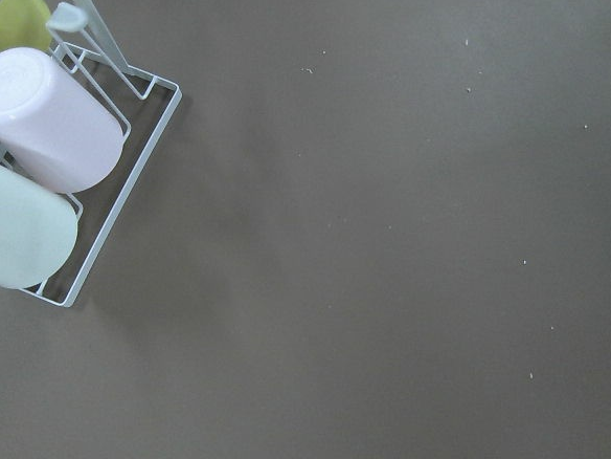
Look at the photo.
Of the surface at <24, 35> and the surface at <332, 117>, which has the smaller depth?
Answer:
the surface at <24, 35>
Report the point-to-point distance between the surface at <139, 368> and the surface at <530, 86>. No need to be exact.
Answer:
~45cm
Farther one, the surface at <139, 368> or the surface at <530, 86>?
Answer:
the surface at <530, 86>
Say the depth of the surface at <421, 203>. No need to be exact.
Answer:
~45cm
